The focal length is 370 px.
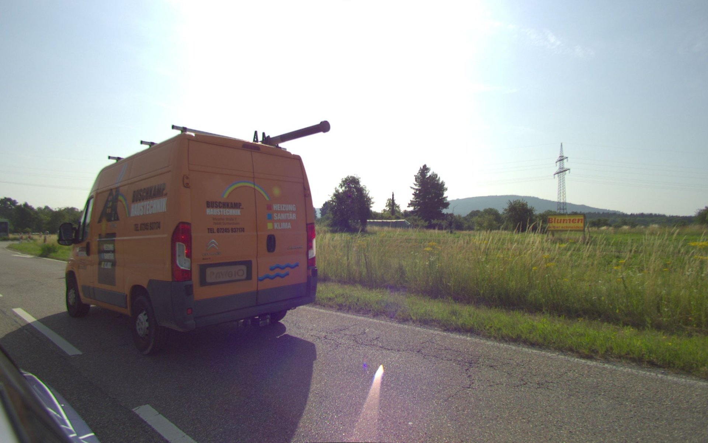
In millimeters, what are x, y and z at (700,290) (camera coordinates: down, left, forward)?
(916, -4753, 4962)

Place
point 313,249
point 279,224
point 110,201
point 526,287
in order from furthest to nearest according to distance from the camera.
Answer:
point 526,287 > point 110,201 > point 313,249 > point 279,224

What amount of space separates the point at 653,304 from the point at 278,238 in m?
5.23

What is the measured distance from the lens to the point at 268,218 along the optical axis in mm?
3337

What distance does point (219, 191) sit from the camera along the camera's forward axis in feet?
10.6

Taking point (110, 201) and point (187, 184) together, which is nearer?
point (187, 184)

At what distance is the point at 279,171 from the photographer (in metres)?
3.53

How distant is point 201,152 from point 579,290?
6313 millimetres

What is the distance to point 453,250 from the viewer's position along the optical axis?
8150 millimetres

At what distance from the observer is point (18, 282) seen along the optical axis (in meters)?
10.5

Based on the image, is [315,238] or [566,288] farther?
[566,288]

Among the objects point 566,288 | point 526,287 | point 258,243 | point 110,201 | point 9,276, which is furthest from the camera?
point 9,276

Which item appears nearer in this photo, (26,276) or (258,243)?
(258,243)

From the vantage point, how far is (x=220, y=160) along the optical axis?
10.8 ft

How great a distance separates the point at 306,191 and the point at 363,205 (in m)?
0.97

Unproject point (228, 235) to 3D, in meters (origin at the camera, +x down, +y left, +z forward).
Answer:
(0.13, 1.03, 3.13)

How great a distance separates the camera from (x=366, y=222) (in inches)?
176

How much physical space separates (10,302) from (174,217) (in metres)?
6.66

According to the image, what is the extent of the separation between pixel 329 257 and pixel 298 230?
0.54m

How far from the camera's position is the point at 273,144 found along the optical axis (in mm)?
3494

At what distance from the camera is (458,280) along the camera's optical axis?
7.51 m

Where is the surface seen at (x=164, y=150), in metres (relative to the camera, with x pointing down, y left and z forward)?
(-0.76, 2.08, 4.15)

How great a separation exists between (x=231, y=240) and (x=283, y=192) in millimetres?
692
